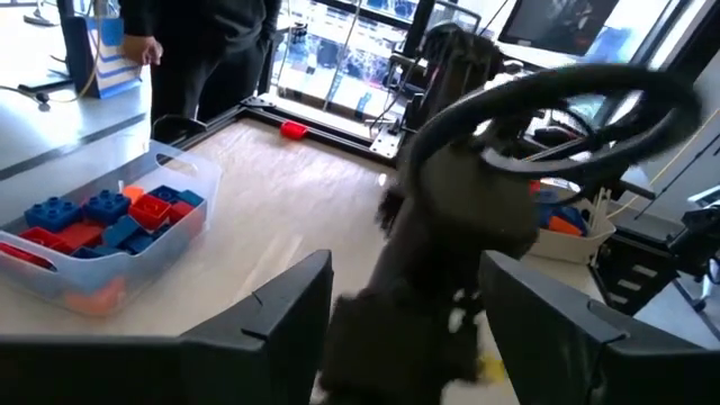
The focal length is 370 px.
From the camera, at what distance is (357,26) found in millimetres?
3267

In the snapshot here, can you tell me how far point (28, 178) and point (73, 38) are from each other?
2.712 metres

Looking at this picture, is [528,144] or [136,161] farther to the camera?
[528,144]

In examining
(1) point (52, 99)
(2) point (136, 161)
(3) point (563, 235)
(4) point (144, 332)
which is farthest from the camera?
(1) point (52, 99)

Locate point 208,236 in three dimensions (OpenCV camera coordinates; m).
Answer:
(-0.195, 0.039, 0.458)

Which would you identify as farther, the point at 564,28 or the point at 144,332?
the point at 564,28

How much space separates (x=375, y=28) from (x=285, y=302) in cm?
357.6

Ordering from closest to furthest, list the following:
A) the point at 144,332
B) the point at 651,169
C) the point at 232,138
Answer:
the point at 144,332 < the point at 232,138 < the point at 651,169

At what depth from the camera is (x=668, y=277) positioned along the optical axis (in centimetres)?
73.8

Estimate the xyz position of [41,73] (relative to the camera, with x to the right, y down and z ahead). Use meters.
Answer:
(-2.229, -0.916, 2.494)

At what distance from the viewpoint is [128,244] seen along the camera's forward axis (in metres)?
0.366

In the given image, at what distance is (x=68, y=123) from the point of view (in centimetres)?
218.2

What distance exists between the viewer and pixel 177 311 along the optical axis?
1.188ft

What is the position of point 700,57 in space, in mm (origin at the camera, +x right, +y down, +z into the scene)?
(520, -229, 558)

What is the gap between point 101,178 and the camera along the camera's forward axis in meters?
0.441

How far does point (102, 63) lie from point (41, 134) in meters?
0.700

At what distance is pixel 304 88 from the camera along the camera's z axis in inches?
131.72

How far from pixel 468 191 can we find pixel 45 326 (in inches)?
14.74

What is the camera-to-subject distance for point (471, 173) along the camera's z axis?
17.9 cm

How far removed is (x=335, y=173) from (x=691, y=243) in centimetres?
71.3

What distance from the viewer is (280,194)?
578 mm

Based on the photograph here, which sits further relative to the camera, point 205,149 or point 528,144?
point 528,144

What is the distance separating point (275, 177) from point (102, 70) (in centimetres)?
259.9
